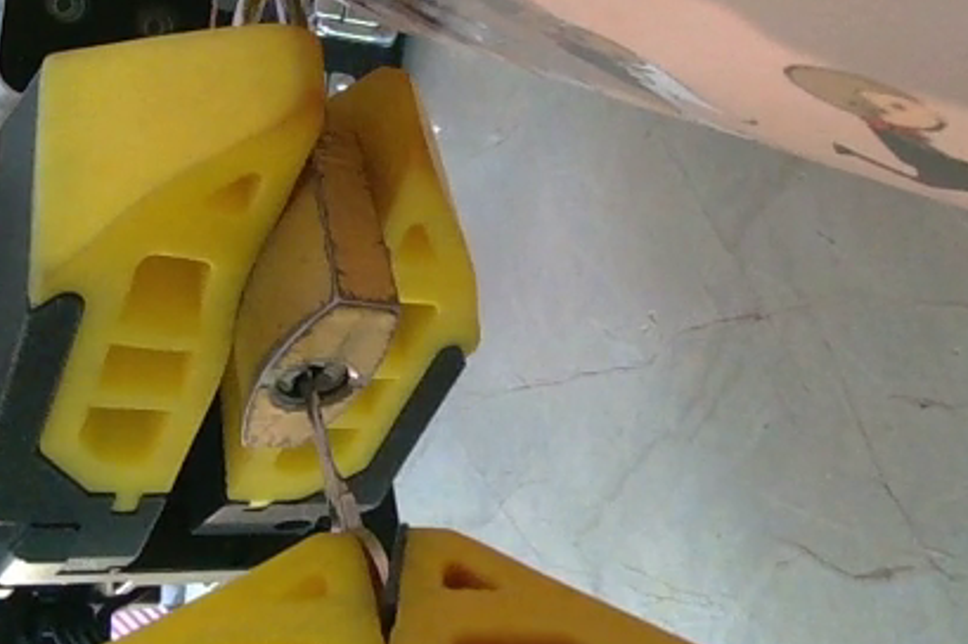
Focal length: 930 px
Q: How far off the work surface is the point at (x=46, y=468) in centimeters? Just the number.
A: 14
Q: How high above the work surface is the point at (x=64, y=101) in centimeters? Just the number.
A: 14
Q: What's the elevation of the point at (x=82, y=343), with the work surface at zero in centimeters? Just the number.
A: 14
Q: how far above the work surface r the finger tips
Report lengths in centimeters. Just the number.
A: 11
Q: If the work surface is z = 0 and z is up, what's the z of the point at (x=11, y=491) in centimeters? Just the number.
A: 14
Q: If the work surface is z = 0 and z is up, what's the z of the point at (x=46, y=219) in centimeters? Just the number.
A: 14
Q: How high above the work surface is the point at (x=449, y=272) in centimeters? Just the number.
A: 9
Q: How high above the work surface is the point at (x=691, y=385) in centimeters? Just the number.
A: 0
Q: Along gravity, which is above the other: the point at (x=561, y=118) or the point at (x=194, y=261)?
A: point at (x=194, y=261)
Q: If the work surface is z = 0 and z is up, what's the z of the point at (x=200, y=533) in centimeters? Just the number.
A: 12
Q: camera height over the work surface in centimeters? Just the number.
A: 14
